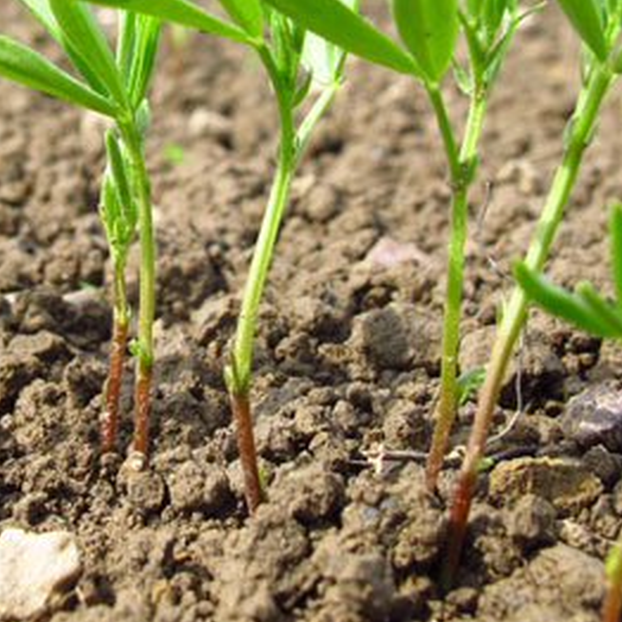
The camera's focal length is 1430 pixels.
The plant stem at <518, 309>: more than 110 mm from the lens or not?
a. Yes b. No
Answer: a. Yes
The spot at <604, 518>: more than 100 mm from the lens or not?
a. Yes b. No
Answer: a. Yes
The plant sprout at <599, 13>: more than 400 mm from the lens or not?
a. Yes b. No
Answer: b. No
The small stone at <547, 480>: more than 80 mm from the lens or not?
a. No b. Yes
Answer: b. Yes
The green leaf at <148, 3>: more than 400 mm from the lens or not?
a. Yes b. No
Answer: b. No
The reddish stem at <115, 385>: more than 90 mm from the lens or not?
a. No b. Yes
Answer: b. Yes
